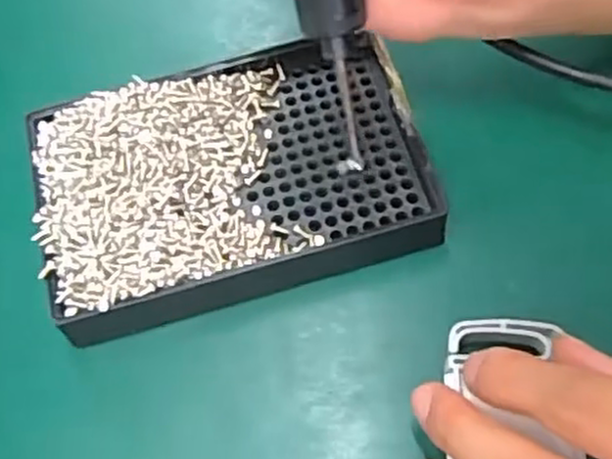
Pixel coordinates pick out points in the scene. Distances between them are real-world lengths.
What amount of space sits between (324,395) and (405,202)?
0.074 metres

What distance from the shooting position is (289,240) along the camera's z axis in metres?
0.259

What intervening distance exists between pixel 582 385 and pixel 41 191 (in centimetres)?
18.9

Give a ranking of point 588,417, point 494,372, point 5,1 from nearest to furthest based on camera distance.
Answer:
point 588,417 → point 494,372 → point 5,1

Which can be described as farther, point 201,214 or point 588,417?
point 201,214

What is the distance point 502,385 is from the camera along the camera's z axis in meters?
0.201

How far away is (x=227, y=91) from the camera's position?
0.936 ft

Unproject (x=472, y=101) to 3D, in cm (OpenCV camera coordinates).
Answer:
(6.5, -5.0, 28.9)

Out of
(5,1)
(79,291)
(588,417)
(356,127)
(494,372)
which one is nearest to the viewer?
(588,417)

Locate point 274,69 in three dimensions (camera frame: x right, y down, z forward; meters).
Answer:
(-0.012, -0.062, 0.290)

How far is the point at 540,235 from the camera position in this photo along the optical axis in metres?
0.267

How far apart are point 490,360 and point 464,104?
11.7 centimetres

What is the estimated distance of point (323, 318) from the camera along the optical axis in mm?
262

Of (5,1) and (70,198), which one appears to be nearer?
(70,198)

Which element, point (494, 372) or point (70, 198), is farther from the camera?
point (70, 198)

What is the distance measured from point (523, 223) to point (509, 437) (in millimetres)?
102

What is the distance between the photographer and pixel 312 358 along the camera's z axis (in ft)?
0.834

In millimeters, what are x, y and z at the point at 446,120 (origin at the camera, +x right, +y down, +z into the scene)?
(54, -42, 286)

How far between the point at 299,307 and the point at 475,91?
0.362ft

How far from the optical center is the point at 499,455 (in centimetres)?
18.4

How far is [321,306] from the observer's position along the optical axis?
26.4cm

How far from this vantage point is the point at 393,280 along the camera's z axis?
10.49 inches

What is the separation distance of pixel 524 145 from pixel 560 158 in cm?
1.4
